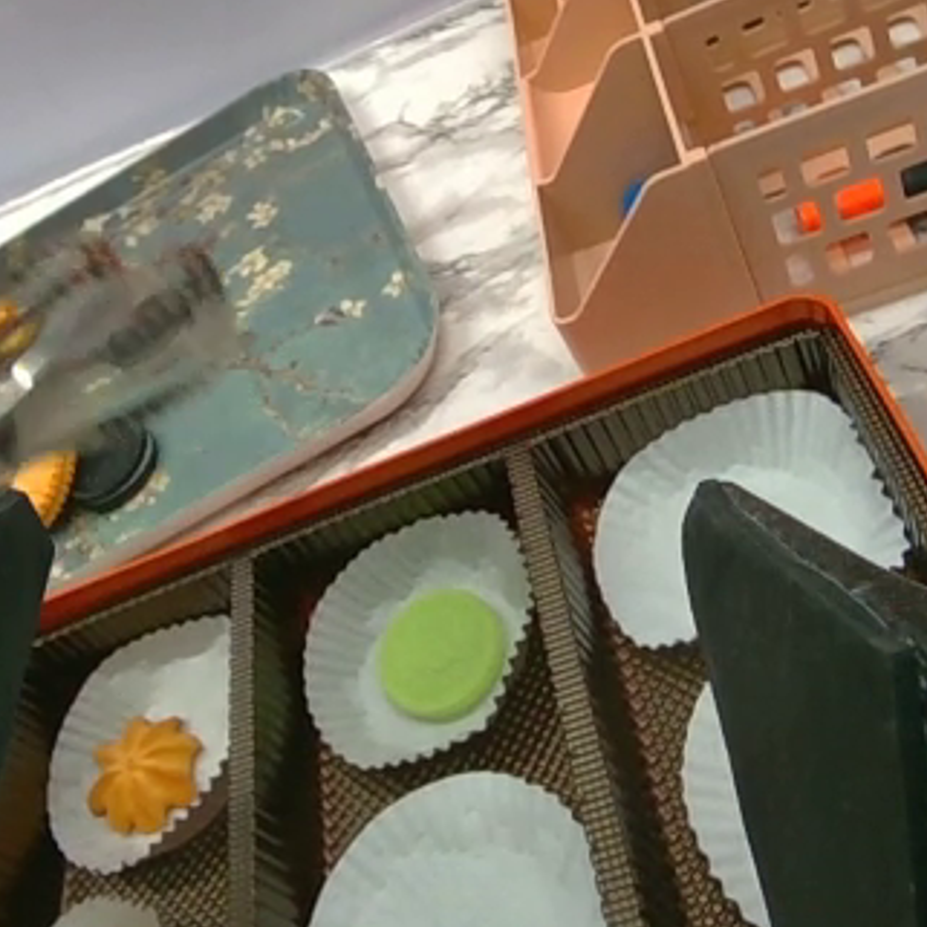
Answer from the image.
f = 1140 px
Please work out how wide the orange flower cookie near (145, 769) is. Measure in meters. 0.034 meters
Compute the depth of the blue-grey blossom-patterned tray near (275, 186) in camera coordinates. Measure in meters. 0.629 meters
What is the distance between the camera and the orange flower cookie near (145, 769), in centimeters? 38.9 centimeters
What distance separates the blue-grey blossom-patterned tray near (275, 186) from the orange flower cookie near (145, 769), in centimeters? 33.9 centimeters
